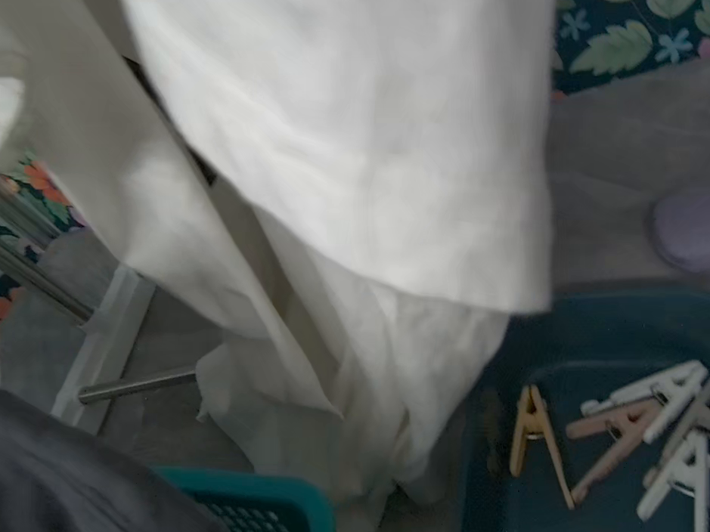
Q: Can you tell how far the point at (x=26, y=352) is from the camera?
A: Maybe 70 cm.
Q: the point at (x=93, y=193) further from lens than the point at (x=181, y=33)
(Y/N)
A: Y
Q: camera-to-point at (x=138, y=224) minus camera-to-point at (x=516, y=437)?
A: About -9 cm.
